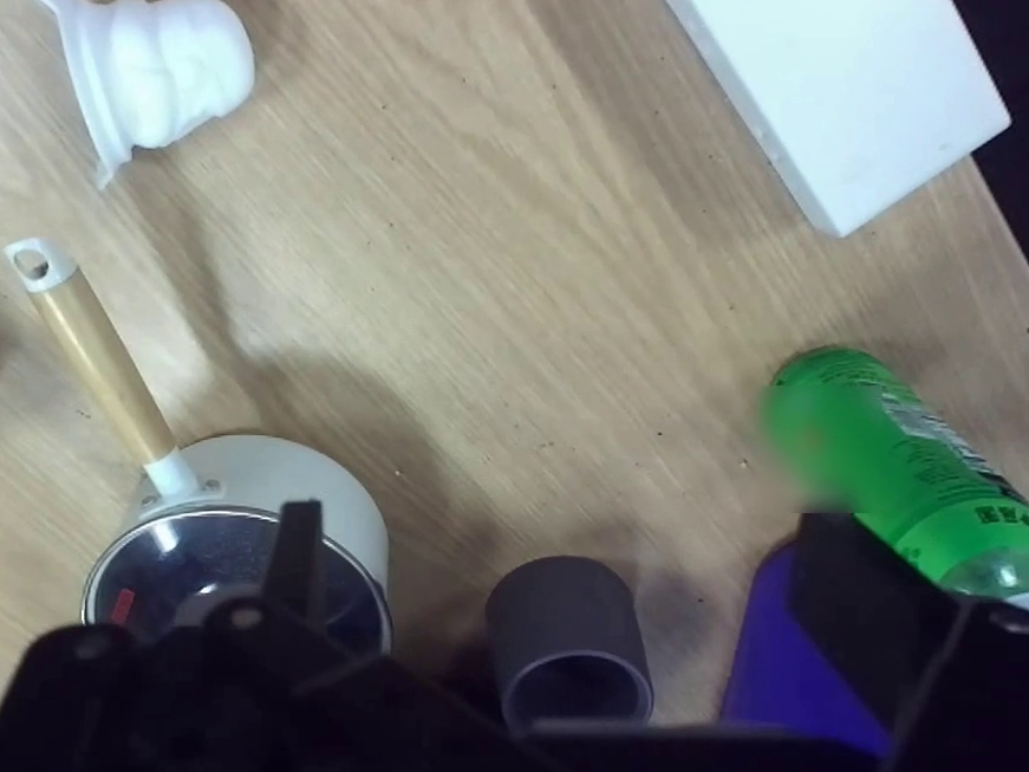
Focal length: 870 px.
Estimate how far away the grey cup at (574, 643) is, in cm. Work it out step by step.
Physical size: about 8.9 cm
Endpoints: (490, 660), (639, 631)
Size in pixels = sqrt((639 - 490)^2 + (660 - 631)^2) = 152 px
Depth = focal length * physical size / size in pixels = 870 * 8.9 / 152 = 50.9 cm
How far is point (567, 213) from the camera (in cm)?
43.8
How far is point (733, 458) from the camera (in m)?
0.507
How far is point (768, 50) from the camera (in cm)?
33.9
